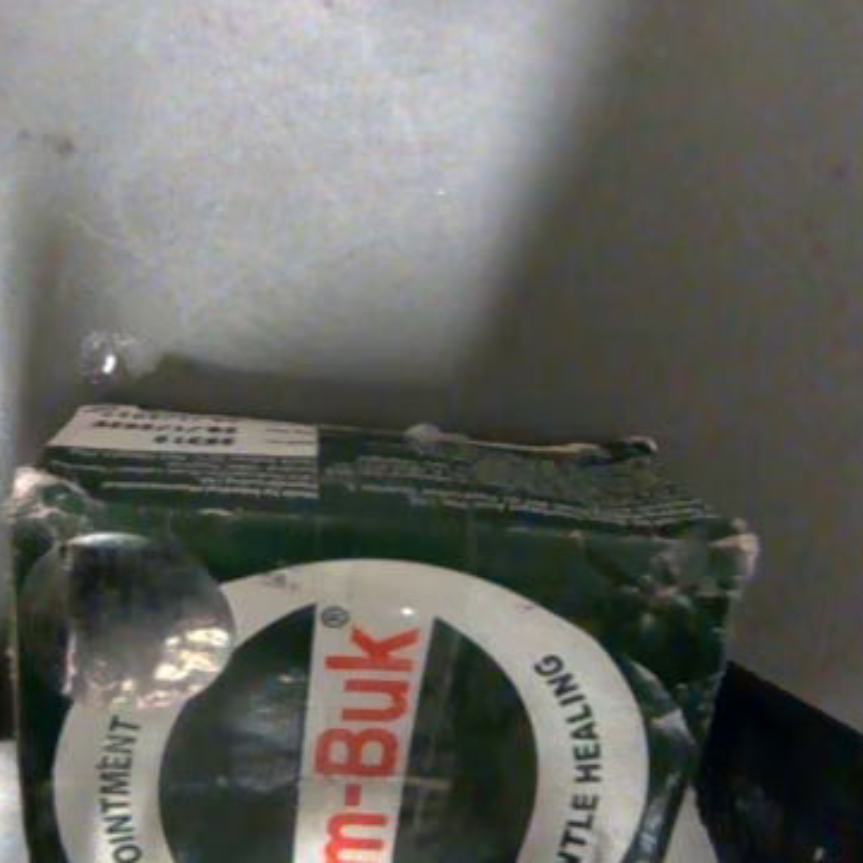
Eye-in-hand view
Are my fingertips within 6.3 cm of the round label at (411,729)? yes
